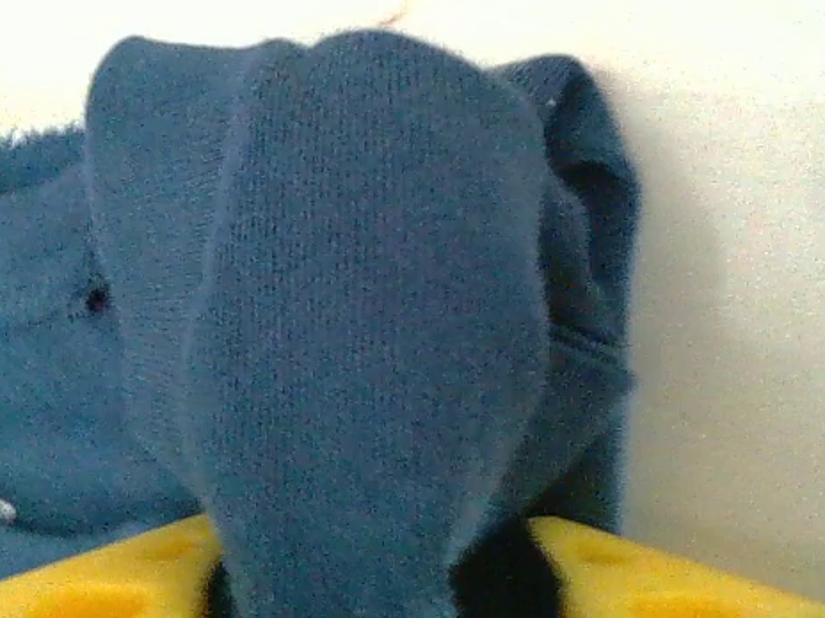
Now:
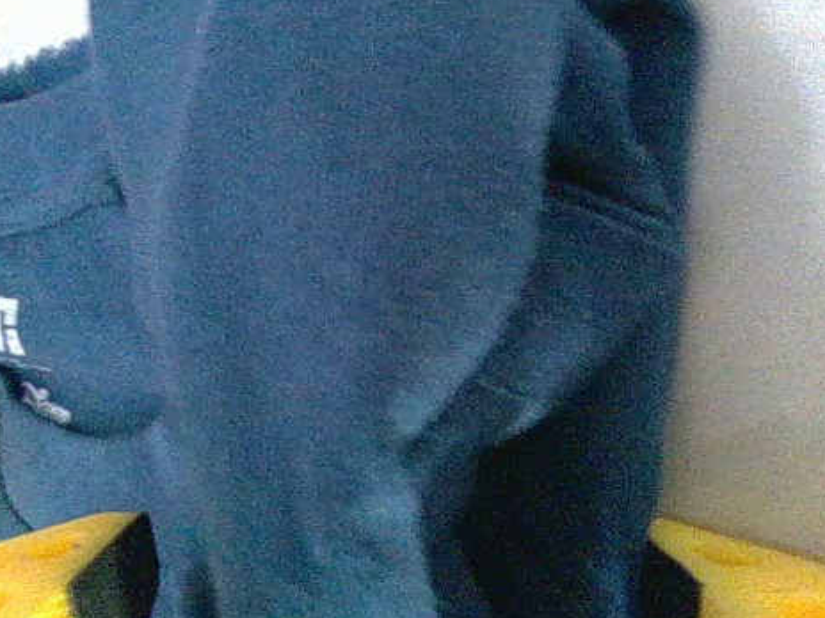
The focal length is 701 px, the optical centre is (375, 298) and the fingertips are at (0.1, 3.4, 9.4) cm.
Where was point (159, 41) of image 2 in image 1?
[164, 179]
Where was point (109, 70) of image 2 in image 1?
[108, 198]
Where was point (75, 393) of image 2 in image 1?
[26, 490]
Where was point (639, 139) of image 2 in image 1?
[597, 281]
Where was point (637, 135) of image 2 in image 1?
[595, 278]
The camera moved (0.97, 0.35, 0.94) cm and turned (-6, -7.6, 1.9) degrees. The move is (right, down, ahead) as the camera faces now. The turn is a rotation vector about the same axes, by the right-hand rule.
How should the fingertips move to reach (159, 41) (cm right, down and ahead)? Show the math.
Same point in image 1: (164, 179)
Lens distortion: small
Without the rotation = (164, 179) rotated by (6, 7.6, -1.9) degrees = (254, 112)
Shift in x = 254 - 159 = 95 px
Pixels from centre = 254 - 375 = -121 px
Depth = (focal length × move right - pixels from centre × move ahead) / shift = (701 × 0.97 - (-121) × 0.94) / 95 = (679.97 - (-113.74)) / 95 = 793.71 / 95 = 8.4 cm
Right of the camera = (x - centre x) × depth / focal length = (159 - 375) × 8.4 / 701 = -2.6 cm
Down from the camera = (y - centre y) × depth / focal length = (41 - 298) × 8.4 / 701 = -3.1 cm
From the fingertips = (right, down, depth) - fingertips = (-2.6, -3.1, 8.4) - (0.1, 3.4, 9.4) = (-2.7, -6.5, -1.0) cm
Would the fingertips close on that exact spot? no
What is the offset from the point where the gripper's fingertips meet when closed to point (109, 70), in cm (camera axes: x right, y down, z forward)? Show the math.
Same point in image 1: (108, 198)
Lens distortion: small
Without the rotation = (108, 198) rotated by (6, 7.6, -1.9) degrees = (202, 135)
Shift in x = 202 - 109 = 93 px
Pixels from centre = 202 - 375 = -173 px
Depth = (focal length × move right - pixels from centre × move ahead) / shift = (701 × 0.97 - (-173) × 0.94) / 93 = (679.97 - (-162.62)) / 93 = 842.59 / 93 = 9.1 cm
Right of the camera = (x - centre x) × depth / focal length = (109 - 375) × 9.1 / 701 = -3.5 cm
Down from the camera = (y - centre y) × depth / focal length = (70 - 298) × 9.1 / 701 = -3.0 cm
From the fingertips = (right, down, depth) - fingertips = (-3.5, -3.0, 9.1) - (0.1, 3.4, 9.4) = (-3.6, -6.4, -0.3) cm
Would the fingertips close on that exact spot? no
